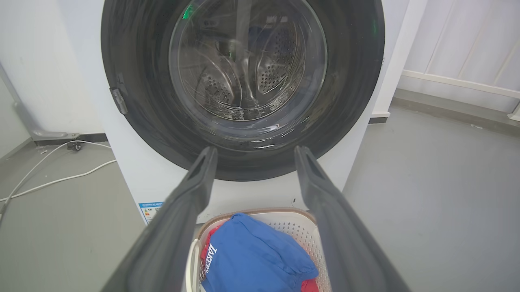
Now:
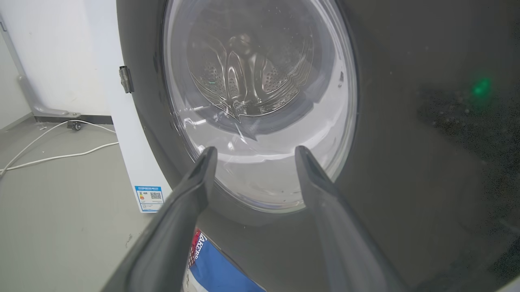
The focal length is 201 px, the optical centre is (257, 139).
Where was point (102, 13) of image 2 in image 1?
[85, 34]
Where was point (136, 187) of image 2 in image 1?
[140, 204]
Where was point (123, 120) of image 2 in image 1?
[120, 139]
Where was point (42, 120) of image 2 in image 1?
[42, 144]
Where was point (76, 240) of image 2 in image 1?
[85, 263]
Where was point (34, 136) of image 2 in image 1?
[36, 160]
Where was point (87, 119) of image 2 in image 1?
[87, 138]
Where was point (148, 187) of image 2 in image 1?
[153, 203]
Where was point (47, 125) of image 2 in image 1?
[48, 149]
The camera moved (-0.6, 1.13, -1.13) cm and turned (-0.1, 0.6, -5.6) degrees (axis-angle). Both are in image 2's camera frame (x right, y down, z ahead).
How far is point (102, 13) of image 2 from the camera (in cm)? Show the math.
In image 1: (85, 34)
Lens distortion: too large to triangulate
Estimated depth: about 32.1 cm
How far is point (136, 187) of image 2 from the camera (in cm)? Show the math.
In image 1: (140, 204)
Lens distortion: small
With the camera's turn undone = (140, 204) rotated by (0.1, -0.6, 5.6) degrees = (131, 192)
Disparity in x = 131 - 136 = -5 px, too small to triangulate
Estimated depth: about 54.0 cm
